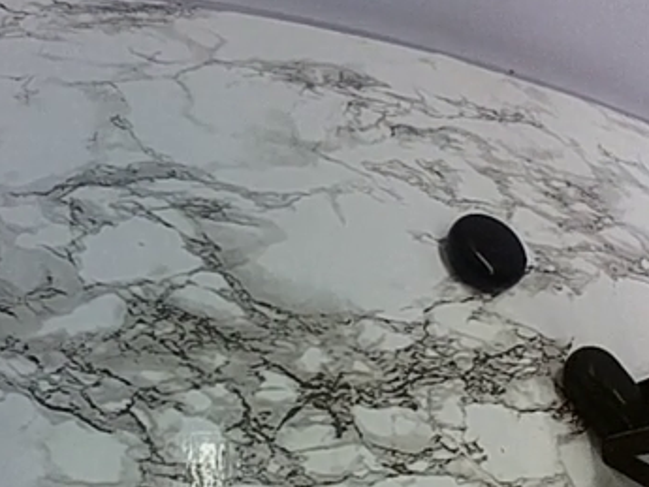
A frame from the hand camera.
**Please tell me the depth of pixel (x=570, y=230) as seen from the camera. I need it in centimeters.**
42.3

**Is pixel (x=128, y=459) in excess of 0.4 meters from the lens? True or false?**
false

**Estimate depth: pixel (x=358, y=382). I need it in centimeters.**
28.6

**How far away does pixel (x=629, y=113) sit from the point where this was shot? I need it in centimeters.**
62.9

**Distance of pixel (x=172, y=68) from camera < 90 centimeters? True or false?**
true

